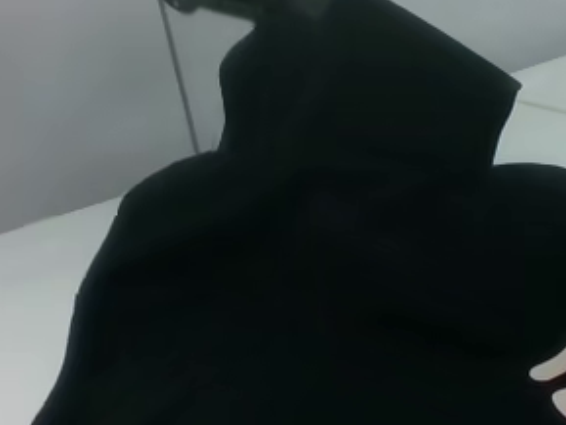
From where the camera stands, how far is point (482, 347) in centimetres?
45.8

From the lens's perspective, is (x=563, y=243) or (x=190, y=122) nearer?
(x=563, y=243)

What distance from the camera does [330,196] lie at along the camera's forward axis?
0.538 meters

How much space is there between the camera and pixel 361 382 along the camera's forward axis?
1.489ft

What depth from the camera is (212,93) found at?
88.8 cm

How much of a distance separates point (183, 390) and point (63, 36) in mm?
425

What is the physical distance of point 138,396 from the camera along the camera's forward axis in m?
0.486

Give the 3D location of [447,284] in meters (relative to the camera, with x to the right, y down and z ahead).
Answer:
(0.069, 0.030, 0.492)

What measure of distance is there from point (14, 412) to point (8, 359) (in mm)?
58

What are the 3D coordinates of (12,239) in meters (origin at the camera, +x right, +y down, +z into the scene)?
(-0.167, 0.017, 0.750)

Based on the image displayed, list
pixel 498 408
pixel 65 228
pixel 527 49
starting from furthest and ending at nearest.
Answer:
pixel 527 49 > pixel 65 228 > pixel 498 408

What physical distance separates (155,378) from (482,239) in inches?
5.96

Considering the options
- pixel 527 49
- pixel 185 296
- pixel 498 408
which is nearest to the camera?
pixel 498 408

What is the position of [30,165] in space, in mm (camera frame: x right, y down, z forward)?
(-180, -34, 858)

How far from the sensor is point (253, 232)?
541 millimetres

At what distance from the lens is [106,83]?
860mm

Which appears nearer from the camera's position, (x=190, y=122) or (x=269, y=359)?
(x=269, y=359)

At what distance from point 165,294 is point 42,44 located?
1.172ft

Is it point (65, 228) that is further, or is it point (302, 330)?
point (65, 228)

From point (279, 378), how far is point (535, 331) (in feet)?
0.336

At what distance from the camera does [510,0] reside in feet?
3.120

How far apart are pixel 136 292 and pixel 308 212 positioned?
0.278ft

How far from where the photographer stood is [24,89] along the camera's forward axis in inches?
33.14
